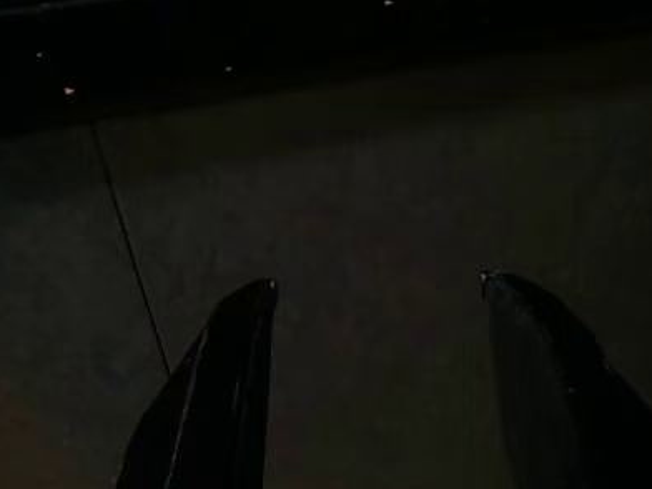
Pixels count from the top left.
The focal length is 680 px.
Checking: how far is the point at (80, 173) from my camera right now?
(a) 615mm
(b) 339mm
b
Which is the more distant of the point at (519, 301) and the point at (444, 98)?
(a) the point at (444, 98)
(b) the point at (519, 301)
a
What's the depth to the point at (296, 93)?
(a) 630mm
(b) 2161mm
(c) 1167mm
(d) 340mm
d
